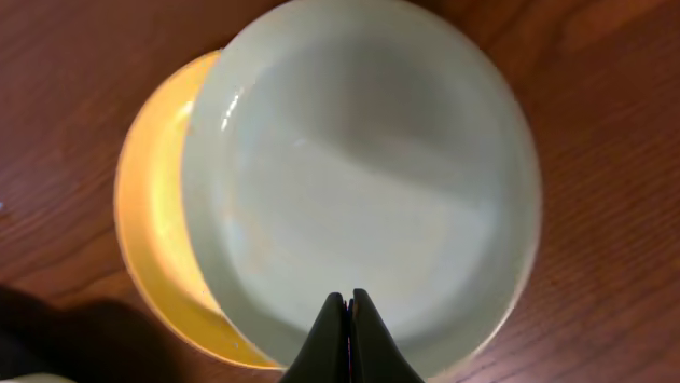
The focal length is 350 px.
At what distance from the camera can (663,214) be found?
0.174 metres

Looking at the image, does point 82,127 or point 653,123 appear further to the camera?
point 82,127

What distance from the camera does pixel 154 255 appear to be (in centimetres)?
21.6

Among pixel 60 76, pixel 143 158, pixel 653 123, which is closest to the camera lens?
pixel 653 123

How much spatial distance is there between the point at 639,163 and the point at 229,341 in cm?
24.3

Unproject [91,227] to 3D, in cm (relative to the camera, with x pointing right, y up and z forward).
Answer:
(-17.5, -2.5, 24.3)

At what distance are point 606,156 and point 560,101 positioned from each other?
0.036m

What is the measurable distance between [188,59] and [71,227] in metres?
0.147

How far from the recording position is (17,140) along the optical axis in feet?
0.822

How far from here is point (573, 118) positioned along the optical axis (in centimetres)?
17.9

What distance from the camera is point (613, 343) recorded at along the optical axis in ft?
0.598

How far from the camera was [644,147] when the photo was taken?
17.4 cm

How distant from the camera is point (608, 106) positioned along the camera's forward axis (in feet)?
0.576

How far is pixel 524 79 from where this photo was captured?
0.182 metres

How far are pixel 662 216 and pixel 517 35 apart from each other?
117mm

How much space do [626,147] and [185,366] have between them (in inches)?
11.50

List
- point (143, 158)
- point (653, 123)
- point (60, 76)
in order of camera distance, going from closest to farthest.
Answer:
point (653, 123)
point (143, 158)
point (60, 76)

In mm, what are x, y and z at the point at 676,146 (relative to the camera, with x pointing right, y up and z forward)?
(165, 22, 171)

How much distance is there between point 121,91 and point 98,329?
169 mm

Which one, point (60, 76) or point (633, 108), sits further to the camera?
point (60, 76)

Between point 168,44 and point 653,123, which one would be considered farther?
point 168,44

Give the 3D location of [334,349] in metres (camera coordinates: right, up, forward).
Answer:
(-0.001, -0.029, 0.064)

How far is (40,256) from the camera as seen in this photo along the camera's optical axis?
25.4 centimetres
